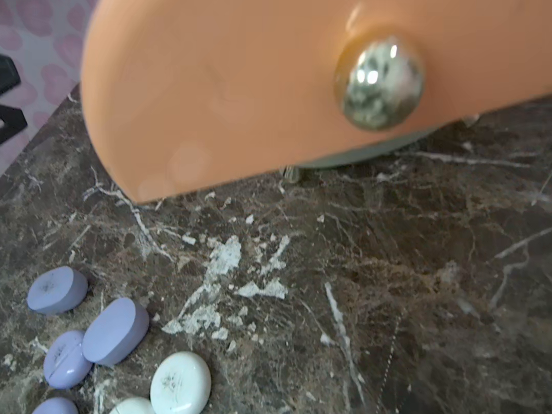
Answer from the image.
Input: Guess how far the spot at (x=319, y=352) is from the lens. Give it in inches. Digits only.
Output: 9.7
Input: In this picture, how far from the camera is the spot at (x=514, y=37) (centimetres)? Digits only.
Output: 8.8
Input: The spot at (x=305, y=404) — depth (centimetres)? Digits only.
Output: 23.2
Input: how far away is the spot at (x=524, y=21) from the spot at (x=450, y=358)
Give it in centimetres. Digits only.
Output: 19.5
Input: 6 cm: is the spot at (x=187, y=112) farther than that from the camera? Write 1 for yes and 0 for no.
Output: 1
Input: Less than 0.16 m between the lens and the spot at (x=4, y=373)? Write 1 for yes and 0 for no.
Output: 0
